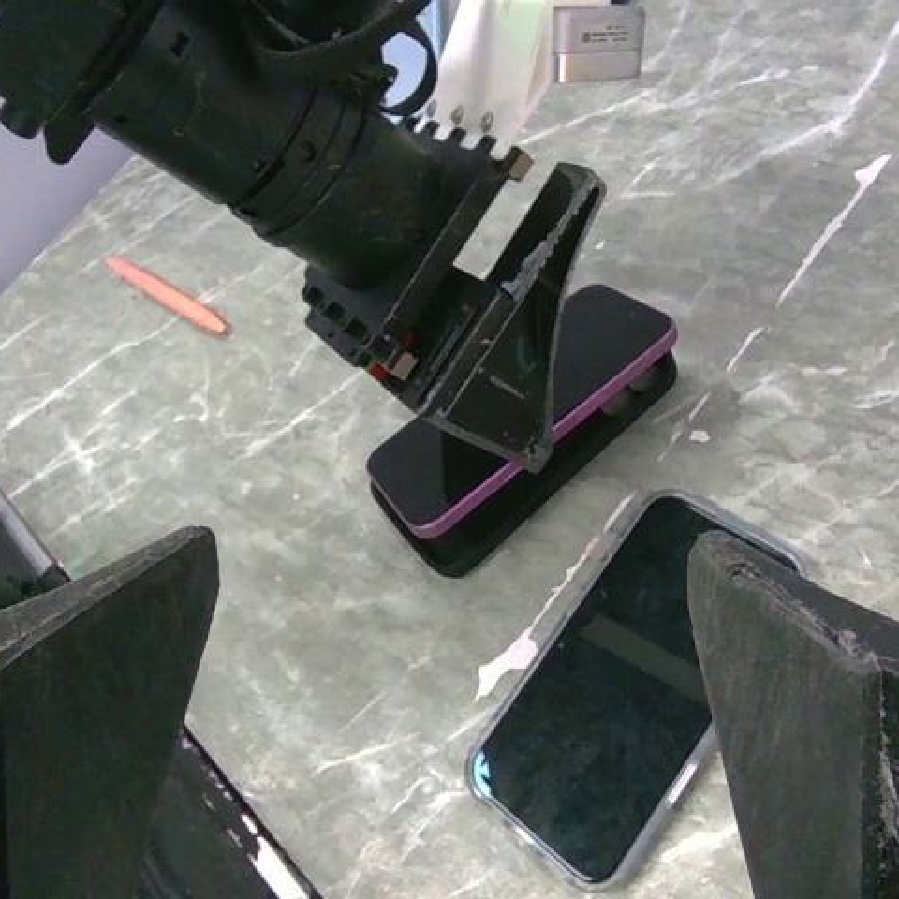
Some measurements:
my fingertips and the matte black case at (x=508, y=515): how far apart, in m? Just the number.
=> 0.223
